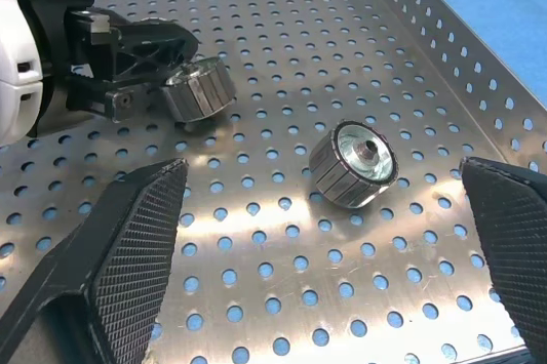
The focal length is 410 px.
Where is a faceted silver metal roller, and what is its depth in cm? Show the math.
Location: (353, 163)
Edges: (323, 194), (382, 136)
Size in the image = sqrt((382 - 323)^2 + (194 - 136)^2) = 83 px
Physical size ≈ 4.3 cm
Depth = focal length * physical size / size in the image = 410 * 4.3 / 83 = 21.2 cm
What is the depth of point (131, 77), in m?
0.191
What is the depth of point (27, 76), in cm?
13.8
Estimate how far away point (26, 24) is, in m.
0.136
